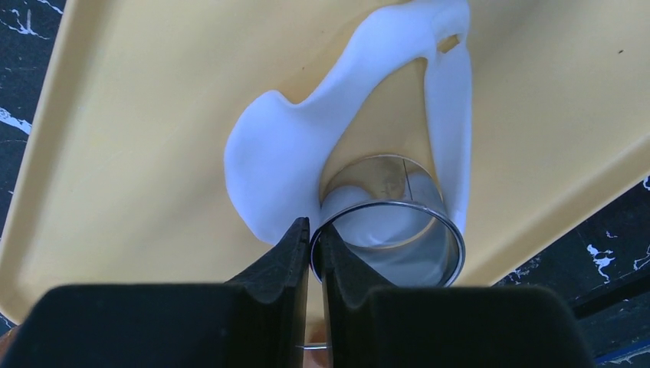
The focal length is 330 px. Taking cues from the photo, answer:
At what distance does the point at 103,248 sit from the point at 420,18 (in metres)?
0.18

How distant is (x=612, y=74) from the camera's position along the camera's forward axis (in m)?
0.13

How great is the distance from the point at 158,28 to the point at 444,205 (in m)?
0.14

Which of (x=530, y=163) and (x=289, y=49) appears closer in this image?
(x=289, y=49)

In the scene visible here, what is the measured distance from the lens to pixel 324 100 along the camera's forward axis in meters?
0.13

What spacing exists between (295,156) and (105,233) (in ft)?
0.35

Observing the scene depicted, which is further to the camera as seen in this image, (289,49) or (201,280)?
(201,280)

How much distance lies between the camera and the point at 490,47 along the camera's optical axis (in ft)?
0.40

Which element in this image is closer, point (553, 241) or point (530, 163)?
point (530, 163)

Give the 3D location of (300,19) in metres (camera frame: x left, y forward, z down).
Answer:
(0.007, 0.115, -0.059)

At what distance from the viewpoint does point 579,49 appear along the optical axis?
125 mm

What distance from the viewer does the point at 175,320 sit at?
3.2cm

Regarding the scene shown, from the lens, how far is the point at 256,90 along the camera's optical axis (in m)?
0.13

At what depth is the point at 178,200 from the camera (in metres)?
0.15

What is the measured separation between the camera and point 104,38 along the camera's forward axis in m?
0.12

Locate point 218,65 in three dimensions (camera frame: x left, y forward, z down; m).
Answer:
(0.037, 0.122, -0.045)

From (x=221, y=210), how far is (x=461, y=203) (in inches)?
4.45
